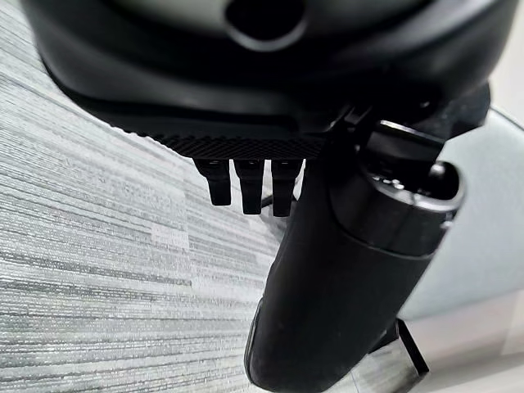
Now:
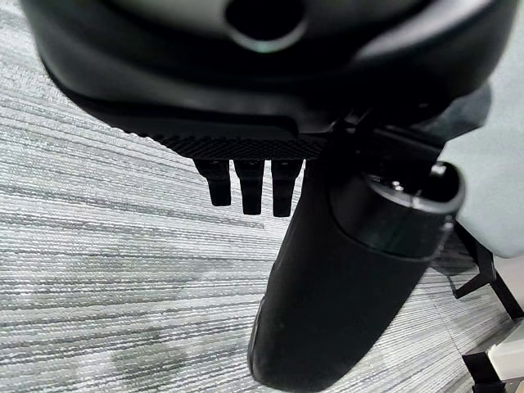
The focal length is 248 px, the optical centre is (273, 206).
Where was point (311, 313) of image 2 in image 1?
on the gripper
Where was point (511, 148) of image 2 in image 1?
hidden
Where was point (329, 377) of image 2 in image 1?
on the gripper
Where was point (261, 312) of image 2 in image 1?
on the gripper
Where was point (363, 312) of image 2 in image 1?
on the gripper
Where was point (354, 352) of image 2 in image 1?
on the gripper
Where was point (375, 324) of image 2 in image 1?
on the gripper
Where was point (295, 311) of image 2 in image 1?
on the gripper
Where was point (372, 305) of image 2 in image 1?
on the gripper
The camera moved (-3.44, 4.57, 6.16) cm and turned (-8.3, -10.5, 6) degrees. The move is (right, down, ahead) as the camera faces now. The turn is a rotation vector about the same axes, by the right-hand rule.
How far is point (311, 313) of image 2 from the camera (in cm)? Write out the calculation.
In image 1: it moves with the camera, so can't triangulate
Depth by eye ~ 8.2 cm
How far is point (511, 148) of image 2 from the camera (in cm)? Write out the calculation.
In image 1: hidden, so can't triangulate
Depth by eye ~ 49.5 cm
